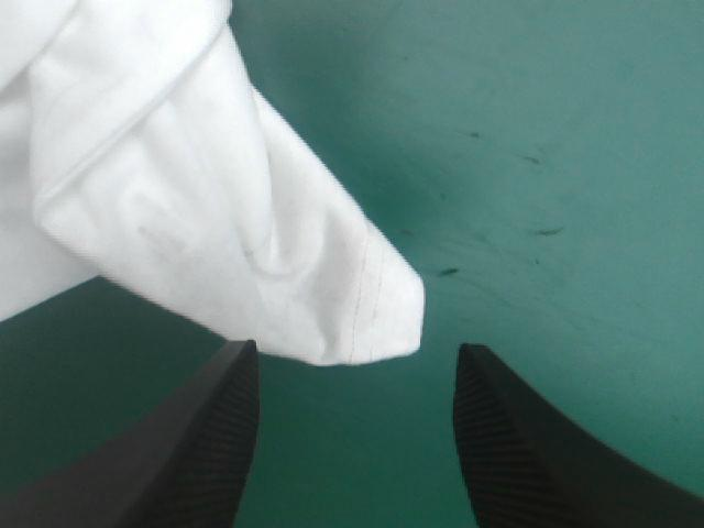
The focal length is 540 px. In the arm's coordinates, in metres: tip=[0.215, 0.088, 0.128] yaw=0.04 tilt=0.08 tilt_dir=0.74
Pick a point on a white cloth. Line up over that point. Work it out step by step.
White cloth: at (152, 175)
Spot straight below the gripper: (347, 312)
Gap right in the picture ≈ -0.049 m
Gap up in the picture ≈ 0.041 m
Picture right, in the arm's axes = (cos(yaw), sin(yaw)) = (cos(0.04), sin(0.04)) = (0.999, 0.040)
Picture up, in the arm's axes = (-sin(yaw), cos(yaw)) = (-0.040, 0.999)
Move = gap right × picture right + gap up × picture up = -0.049 × (0.999, 0.040) + 0.041 × (-0.040, 0.999) = (-0.051, 0.039) m
Target = tip + move = (0.215, 0.088) + (-0.051, 0.039) = (0.164, 0.127) m
Distance to move = √((-0.051)² + 0.039²) = 0.064 m
Already lined up (within 0.02 m)? 0.064 ≥ 0.02, so no
